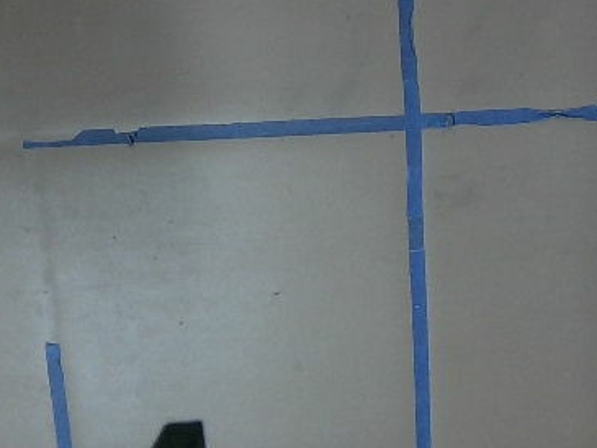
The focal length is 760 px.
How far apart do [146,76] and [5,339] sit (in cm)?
20.4

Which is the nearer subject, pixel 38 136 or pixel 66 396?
pixel 38 136

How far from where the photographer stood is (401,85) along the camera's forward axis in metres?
0.471

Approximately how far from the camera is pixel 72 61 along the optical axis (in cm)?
49.1

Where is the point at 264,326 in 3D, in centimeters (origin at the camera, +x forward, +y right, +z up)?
(52.0, -2.2, -6.8)

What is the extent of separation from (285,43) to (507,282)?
212 millimetres

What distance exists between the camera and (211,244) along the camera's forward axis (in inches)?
20.08

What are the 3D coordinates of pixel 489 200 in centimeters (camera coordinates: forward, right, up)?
(48.3, 12.3, 1.5)

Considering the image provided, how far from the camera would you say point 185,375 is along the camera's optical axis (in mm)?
534

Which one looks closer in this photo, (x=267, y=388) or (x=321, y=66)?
(x=321, y=66)

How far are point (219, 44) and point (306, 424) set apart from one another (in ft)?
0.855

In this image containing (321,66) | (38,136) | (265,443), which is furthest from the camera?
(265,443)

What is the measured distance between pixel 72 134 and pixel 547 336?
0.336m

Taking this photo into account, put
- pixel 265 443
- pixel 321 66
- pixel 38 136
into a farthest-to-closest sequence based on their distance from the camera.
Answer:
pixel 265 443, pixel 38 136, pixel 321 66

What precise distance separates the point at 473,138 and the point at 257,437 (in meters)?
0.251

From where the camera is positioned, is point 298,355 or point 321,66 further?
point 298,355

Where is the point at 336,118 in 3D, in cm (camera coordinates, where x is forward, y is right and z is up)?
(48.1, 2.4, 6.7)

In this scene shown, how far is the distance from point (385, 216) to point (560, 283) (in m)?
0.124

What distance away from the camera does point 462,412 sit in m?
0.520

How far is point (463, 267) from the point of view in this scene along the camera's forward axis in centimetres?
49.6

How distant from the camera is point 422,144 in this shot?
0.479 metres

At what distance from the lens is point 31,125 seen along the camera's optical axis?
50.3 cm

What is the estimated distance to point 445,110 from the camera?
18.58 inches
